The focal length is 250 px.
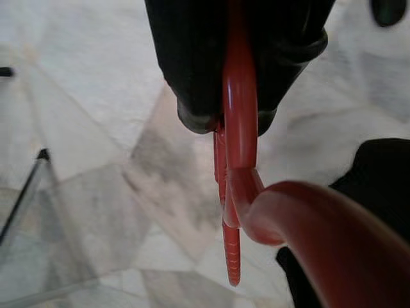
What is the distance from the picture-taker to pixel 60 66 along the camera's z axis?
2.112ft

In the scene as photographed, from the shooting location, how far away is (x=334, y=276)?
0.037 meters

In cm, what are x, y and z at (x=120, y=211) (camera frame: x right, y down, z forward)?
(-25.3, 15.6, 74.9)

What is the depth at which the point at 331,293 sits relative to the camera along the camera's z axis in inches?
1.50

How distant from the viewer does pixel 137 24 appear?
59.2 centimetres

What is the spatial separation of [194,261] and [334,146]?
20.16 inches

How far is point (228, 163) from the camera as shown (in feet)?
0.220

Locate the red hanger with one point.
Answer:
[240,96]

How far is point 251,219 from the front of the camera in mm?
64

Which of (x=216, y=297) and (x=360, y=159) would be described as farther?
(x=216, y=297)

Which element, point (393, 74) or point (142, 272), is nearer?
point (393, 74)

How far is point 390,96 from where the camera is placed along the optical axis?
22.46 inches

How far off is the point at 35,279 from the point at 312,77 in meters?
1.040

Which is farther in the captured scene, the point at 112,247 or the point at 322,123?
the point at 112,247

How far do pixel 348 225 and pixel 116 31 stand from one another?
2.244 feet

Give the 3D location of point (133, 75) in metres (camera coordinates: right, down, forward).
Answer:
(-0.177, -0.201, 0.620)

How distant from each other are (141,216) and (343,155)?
56.3cm

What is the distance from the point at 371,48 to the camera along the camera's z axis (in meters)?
0.552
